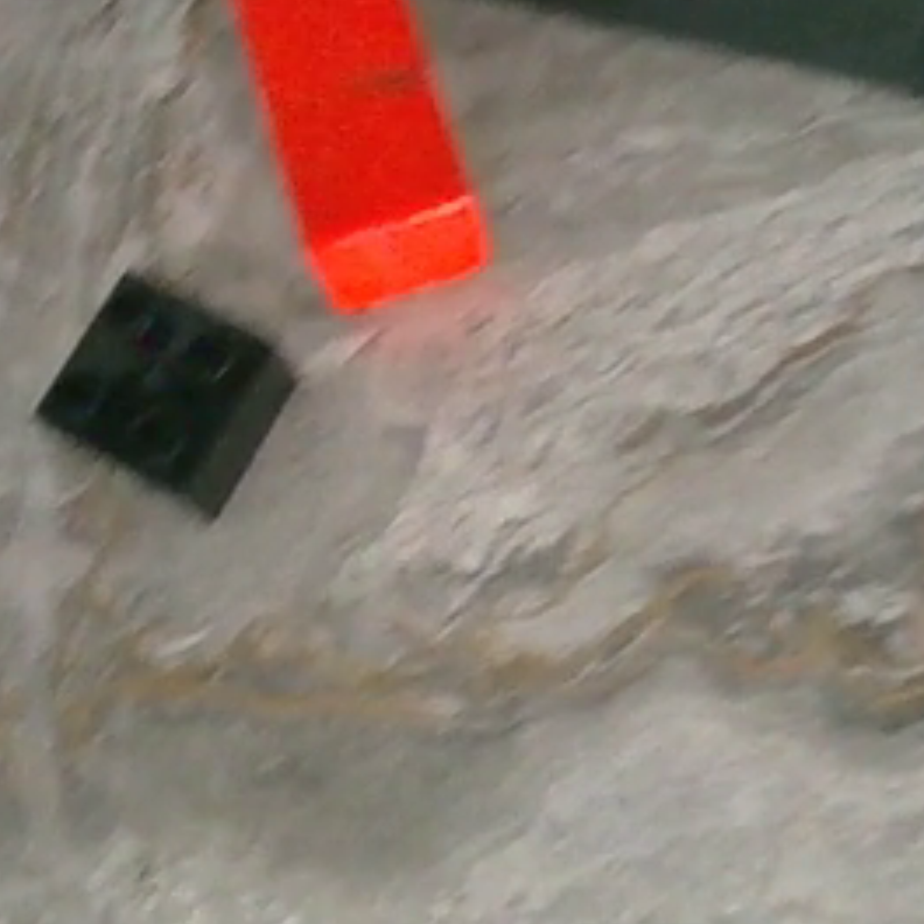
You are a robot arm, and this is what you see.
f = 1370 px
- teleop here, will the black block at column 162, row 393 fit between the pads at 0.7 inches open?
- no
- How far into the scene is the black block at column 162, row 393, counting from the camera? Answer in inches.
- 9.1 inches
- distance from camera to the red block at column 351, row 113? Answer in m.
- 0.233 metres
